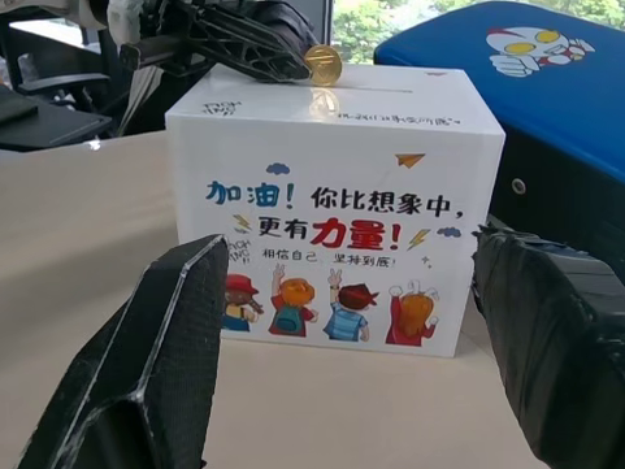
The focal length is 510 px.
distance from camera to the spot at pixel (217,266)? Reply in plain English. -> The spot at pixel (217,266) has a depth from the camera of 9.9 centimeters.
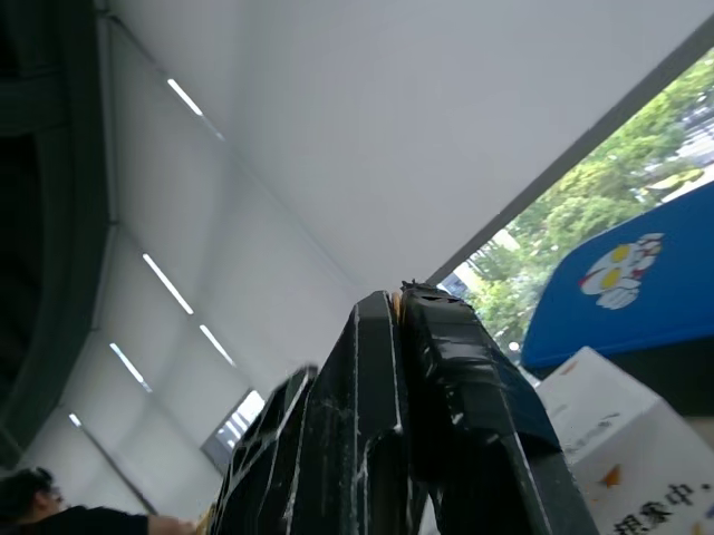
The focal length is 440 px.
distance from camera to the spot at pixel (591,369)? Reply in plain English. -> The spot at pixel (591,369) has a depth from the camera of 27.4 centimeters.
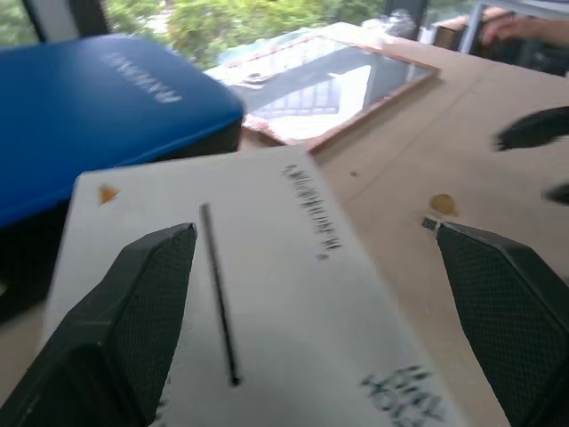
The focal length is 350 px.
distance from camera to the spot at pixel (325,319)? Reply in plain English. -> The spot at pixel (325,319) has a depth from the camera of 12.3 centimeters.
